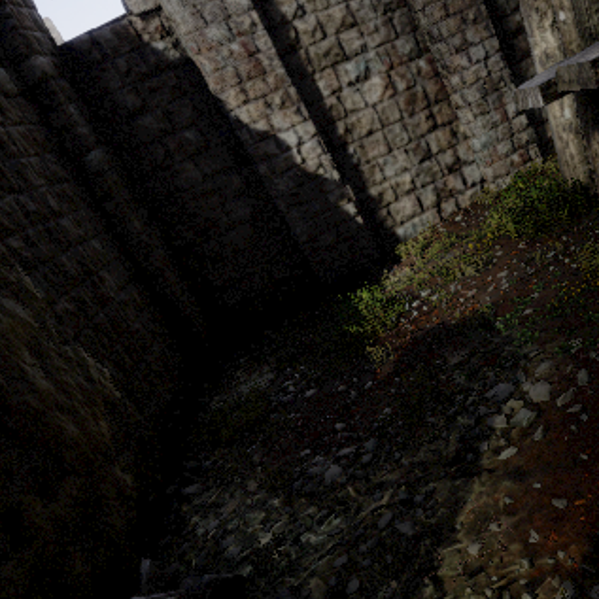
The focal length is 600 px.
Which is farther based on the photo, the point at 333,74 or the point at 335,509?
the point at 333,74

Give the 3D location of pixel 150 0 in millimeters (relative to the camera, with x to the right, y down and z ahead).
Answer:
(-2353, -4926, 10592)

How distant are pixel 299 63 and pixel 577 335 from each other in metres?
7.82

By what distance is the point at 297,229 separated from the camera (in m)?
11.5

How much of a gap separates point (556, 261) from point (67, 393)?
5.92 meters

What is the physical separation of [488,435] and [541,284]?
2.79m

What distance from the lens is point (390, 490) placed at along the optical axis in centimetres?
519

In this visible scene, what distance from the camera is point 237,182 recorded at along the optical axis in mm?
11511

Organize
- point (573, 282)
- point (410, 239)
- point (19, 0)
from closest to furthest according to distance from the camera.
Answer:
point (573, 282) < point (19, 0) < point (410, 239)

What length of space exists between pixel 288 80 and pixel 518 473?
336 inches

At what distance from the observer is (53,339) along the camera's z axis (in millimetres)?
6914

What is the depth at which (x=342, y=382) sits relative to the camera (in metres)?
7.74

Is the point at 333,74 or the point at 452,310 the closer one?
the point at 452,310

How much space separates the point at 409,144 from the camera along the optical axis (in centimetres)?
1209

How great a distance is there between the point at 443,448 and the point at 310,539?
4.47 ft

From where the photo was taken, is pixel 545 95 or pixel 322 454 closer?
pixel 545 95

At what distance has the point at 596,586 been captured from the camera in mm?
3237

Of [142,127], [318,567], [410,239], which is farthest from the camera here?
[410,239]

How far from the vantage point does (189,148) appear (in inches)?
442

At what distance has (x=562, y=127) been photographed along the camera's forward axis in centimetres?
846

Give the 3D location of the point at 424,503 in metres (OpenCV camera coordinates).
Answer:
(1.02, 1.64, 4.78)

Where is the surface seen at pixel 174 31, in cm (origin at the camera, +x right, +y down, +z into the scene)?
(-201, -455, 1080)

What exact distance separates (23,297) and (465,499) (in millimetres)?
4862
